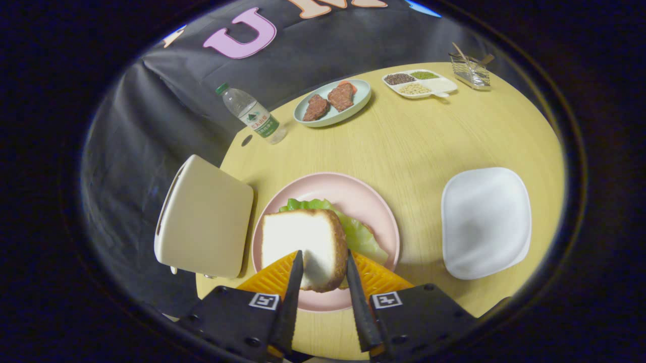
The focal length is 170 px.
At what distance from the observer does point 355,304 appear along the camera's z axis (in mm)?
73

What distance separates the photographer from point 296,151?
347 mm

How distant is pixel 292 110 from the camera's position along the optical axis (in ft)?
1.578

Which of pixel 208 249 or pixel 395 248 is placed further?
pixel 208 249

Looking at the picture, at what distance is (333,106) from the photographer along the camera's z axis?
352 mm

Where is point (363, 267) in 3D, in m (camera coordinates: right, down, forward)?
(0.028, 0.070, 0.110)

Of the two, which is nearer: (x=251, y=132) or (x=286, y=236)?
(x=286, y=236)

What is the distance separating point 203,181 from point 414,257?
0.324 m

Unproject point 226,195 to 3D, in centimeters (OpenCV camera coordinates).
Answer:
(-18.0, 1.5, 25.8)

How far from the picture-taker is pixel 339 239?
0.136 m

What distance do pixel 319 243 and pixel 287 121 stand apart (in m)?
0.433

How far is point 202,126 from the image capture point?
60.7 cm

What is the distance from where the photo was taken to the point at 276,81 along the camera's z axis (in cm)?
53.7

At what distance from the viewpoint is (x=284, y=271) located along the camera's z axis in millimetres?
104

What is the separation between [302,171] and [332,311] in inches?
10.38

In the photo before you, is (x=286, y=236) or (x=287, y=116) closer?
(x=286, y=236)

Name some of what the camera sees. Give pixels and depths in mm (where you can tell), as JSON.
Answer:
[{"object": "divided dish", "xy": [444, 84], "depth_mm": 227}, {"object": "water bottle", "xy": [252, 115]}, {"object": "leafy greens", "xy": [361, 234], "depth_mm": 167}, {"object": "pink plate", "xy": [348, 194], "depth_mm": 217}, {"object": "pale green plate", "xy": [359, 96]}]

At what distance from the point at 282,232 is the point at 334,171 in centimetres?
14.9
